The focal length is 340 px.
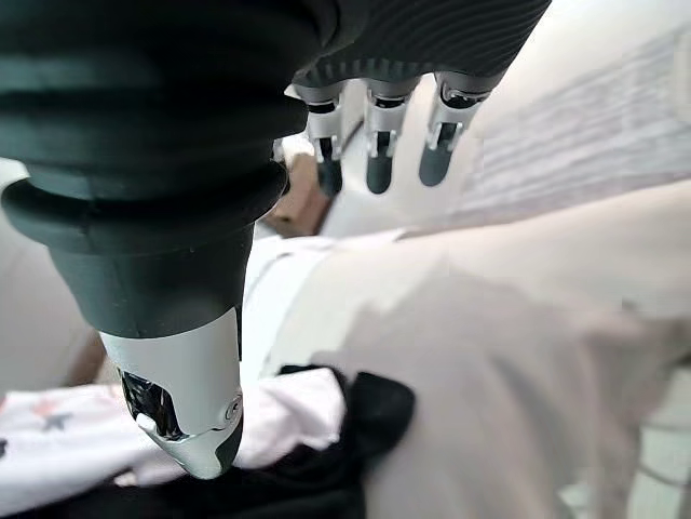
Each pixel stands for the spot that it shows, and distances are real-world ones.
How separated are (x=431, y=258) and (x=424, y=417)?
0.214 metres

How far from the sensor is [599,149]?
0.835m

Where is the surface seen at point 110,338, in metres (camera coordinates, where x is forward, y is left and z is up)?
(0.064, 0.042, -0.012)

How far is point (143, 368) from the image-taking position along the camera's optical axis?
0.068m

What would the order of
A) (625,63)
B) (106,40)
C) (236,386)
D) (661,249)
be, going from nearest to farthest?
(106,40) < (236,386) < (661,249) < (625,63)

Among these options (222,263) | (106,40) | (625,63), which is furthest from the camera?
(625,63)

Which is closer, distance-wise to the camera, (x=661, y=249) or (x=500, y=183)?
(x=661, y=249)

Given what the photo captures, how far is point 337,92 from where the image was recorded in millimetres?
122

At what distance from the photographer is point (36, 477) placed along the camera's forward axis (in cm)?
21.0

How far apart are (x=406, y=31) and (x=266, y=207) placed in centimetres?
6.1

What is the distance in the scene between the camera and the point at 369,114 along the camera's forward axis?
0.510ft

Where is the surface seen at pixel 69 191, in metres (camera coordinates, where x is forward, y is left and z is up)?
(0.048, 0.037, 0.012)

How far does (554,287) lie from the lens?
1.196 feet

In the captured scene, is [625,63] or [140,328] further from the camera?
[625,63]

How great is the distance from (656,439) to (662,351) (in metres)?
0.089

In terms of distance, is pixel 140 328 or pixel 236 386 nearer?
pixel 140 328

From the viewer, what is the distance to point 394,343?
44.3cm

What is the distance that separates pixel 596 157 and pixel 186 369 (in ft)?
3.473

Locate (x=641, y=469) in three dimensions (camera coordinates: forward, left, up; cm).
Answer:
(33.9, -31.1, -19.7)

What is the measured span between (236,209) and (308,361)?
0.554m

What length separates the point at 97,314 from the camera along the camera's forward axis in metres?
0.060

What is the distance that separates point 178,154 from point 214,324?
0.116ft

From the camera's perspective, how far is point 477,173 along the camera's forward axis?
1.179 metres
